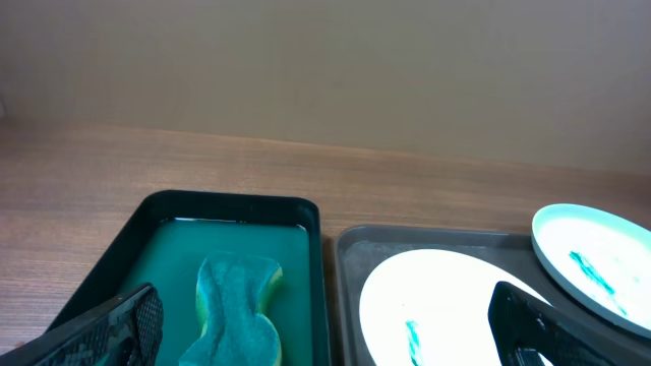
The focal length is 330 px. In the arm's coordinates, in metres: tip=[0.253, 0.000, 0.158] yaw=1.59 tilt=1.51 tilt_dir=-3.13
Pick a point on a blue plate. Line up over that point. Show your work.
Blue plate: at (596, 258)
Spot straight below the gripper: below the picture
Error right in the picture ≈ 0.335 m
Error up in the picture ≈ 0.225 m
Picture right, in the arm's axes = (cos(yaw), sin(yaw)) = (cos(1.59), sin(1.59)) = (-0.019, 1.000)
Picture up, in the arm's axes = (-sin(yaw), cos(yaw)) = (-1.000, -0.019)
Move = error right × picture right + error up × picture up = 0.335 × (-0.019, 1.000) + 0.225 × (-1.000, -0.019) = (-0.231, 0.331) m
New position = tip + move = (0.253, 0.000) + (-0.231, 0.331) = (0.022, 0.331) m
Length of the move = √((-0.231)² + 0.331²) = 0.404 m
Lined up to begin with (within 0.02 m)? 0.404 ≥ 0.02, so no
